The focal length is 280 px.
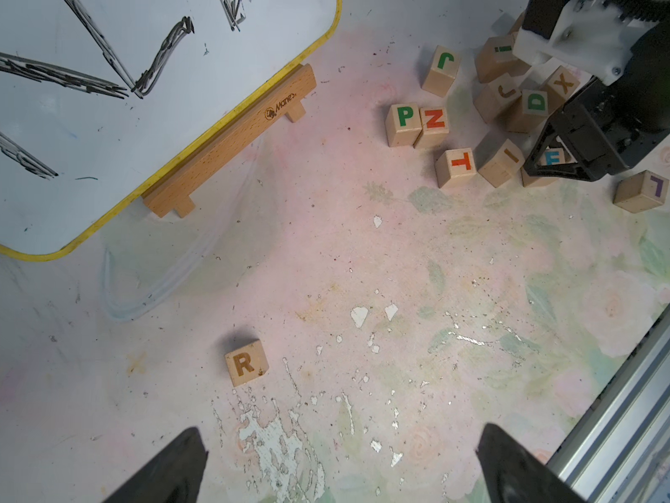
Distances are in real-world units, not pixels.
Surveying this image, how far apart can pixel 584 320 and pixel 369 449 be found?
0.277 m

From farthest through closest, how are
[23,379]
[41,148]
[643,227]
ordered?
[643,227]
[23,379]
[41,148]

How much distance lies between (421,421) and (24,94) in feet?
1.299

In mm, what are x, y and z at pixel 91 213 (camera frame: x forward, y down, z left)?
(239, -29, 201)

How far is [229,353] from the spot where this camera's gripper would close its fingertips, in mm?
197

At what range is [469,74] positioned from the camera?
0.347 metres

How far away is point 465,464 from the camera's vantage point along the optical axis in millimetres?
281

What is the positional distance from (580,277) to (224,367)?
16.01 inches

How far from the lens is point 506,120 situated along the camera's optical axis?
0.337 m

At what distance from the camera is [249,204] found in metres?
0.309

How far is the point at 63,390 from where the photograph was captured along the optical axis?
0.273 metres

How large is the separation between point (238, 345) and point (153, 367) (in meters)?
0.084

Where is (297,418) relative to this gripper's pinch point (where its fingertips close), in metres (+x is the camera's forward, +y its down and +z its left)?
(0.188, 0.104, 0.040)

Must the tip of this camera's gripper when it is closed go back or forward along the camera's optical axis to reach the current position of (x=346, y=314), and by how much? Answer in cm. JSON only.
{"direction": "forward", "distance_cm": 20.5}

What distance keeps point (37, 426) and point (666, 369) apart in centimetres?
67.3

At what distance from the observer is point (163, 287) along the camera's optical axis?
29.2cm

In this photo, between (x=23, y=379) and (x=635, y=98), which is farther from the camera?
(x=23, y=379)

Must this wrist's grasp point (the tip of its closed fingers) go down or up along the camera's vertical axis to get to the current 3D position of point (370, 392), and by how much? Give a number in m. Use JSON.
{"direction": "down", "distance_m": 0.083}

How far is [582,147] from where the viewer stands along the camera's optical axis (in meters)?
0.230

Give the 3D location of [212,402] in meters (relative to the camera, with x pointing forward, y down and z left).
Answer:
(0.278, 0.142, 0.123)

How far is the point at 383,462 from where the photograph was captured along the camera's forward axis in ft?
0.909

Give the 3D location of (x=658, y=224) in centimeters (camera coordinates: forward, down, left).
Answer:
(33.5, -3.1, -39.1)

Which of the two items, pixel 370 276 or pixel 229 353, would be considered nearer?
pixel 229 353

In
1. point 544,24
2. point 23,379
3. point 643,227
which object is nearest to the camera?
point 544,24

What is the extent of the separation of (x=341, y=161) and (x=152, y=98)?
17.6 cm

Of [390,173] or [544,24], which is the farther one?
[390,173]

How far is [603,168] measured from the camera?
225 mm
